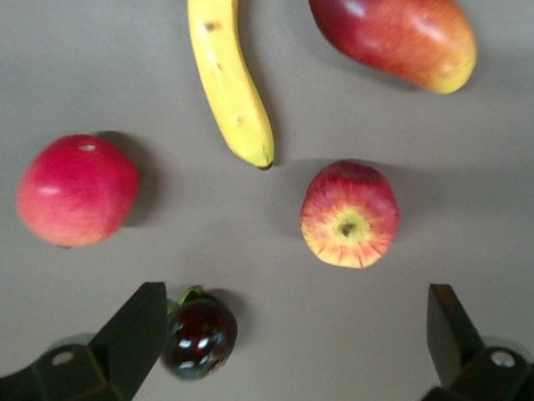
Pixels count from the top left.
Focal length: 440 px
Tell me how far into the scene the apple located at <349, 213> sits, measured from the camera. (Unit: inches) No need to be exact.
11

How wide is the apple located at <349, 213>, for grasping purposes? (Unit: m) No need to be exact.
0.06

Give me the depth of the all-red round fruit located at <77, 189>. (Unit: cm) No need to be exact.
29

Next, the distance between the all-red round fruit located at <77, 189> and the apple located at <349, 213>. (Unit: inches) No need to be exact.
7

